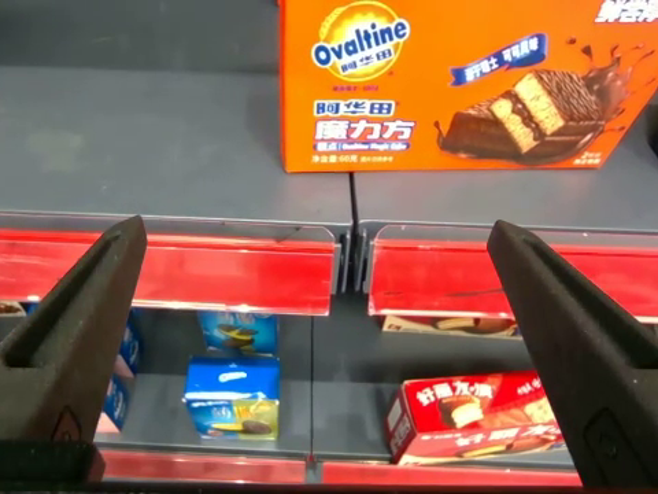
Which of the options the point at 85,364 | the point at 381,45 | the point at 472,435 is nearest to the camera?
the point at 85,364

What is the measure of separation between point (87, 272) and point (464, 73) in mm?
202

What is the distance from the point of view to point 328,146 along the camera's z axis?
251 mm

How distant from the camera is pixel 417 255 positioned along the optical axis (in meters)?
0.241

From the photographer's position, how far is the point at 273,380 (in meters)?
0.475

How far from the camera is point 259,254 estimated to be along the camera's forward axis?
0.754ft

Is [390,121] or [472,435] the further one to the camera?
[472,435]

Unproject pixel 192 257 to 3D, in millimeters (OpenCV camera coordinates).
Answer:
(-71, 5, 227)

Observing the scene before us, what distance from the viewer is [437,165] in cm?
27.4

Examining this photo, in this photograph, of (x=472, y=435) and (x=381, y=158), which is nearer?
(x=381, y=158)

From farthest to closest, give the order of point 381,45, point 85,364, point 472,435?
1. point 472,435
2. point 381,45
3. point 85,364

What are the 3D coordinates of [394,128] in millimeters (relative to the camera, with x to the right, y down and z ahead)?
(35, -65, 249)

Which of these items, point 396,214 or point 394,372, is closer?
point 396,214

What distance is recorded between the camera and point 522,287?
0.112 metres

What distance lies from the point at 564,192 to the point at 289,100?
0.547ft

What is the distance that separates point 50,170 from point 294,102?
5.74 inches

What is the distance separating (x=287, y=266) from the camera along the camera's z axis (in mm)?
235

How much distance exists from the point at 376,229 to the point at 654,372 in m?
0.173

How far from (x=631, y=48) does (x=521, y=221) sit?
0.093 m

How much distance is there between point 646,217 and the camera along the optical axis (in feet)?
0.863

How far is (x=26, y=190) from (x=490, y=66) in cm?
25.0

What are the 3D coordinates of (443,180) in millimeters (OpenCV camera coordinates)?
(66, -39, 272)

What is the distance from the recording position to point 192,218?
232mm
